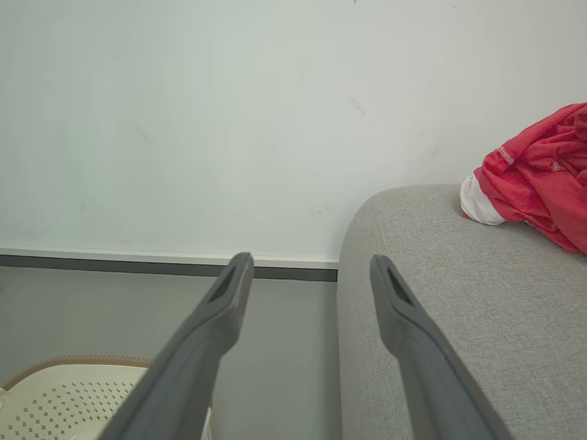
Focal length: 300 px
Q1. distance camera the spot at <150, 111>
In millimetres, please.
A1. 610 mm

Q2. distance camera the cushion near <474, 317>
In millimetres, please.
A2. 231 mm

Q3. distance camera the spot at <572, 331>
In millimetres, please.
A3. 198 mm

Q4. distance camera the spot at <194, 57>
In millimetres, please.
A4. 554 mm

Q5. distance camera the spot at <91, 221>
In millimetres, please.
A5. 757 mm

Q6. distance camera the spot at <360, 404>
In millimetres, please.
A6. 261 mm

